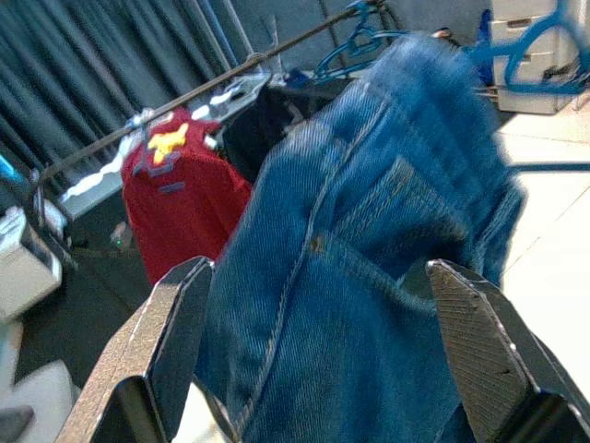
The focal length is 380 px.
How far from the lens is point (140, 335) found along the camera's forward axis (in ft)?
0.242

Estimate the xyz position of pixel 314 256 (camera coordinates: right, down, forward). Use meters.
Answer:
(0.006, 0.013, 0.133)

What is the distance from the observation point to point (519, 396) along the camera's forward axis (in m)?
0.068

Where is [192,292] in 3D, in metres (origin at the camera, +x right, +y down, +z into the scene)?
(-0.025, 0.017, 0.090)

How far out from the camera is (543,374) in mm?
67

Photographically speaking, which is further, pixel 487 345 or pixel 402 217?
pixel 402 217

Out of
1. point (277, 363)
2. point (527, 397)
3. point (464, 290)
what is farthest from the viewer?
point (277, 363)

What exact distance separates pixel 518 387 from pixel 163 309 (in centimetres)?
7.2

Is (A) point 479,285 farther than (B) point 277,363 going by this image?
No

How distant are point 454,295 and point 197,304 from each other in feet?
0.219

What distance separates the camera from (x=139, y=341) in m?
0.073

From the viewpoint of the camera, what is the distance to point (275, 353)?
0.435ft

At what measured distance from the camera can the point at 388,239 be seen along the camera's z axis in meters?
0.144

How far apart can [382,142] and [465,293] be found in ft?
0.229

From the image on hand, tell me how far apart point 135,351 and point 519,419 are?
7.4cm

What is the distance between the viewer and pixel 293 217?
0.440 feet

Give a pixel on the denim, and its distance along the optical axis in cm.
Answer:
[369, 231], 14.0 cm

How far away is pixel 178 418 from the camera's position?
8.2cm
